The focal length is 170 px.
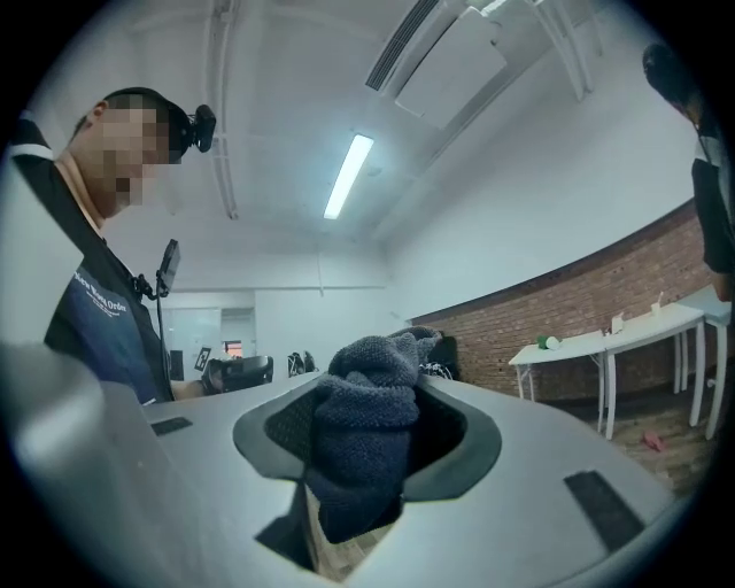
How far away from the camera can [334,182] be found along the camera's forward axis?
179.7 centimetres

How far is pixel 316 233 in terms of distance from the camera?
10.439ft

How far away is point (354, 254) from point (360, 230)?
0.502 meters

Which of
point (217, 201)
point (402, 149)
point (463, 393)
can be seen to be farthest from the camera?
point (217, 201)

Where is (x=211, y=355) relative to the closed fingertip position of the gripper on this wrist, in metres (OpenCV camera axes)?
(-0.295, 0.072, 0.159)

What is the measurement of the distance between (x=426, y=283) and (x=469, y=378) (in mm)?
1628

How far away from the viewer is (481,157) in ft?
5.571

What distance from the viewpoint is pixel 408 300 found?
319.9 cm

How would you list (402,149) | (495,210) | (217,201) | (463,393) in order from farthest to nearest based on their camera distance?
(217,201) > (402,149) > (495,210) > (463,393)

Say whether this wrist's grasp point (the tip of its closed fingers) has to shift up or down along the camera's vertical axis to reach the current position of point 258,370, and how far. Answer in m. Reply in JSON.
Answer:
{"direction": "down", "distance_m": 0.096}

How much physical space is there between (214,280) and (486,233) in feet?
12.991

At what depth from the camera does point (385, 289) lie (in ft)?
11.351

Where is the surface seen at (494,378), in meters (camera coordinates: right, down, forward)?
(1.705, 1.138, 1.841)

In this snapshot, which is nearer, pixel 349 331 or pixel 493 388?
pixel 493 388

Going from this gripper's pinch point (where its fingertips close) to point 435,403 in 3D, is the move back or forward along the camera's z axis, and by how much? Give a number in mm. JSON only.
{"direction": "back", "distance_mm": 32}

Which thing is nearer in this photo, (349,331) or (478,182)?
(478,182)

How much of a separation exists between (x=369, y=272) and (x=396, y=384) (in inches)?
132.12

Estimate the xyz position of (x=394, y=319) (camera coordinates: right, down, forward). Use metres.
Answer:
(0.576, 0.543, 3.349)

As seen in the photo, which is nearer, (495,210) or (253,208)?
(495,210)

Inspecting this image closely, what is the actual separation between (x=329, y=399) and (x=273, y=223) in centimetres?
353.2

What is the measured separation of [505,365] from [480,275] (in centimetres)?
120.0

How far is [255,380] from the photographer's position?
0.935 ft

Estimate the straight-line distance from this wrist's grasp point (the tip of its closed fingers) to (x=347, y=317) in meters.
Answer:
2.921

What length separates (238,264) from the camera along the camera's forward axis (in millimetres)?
2464

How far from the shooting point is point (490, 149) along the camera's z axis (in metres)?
1.558

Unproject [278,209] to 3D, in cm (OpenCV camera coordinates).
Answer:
(-155.4, -148.6, 275.5)

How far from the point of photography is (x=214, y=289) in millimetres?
2238
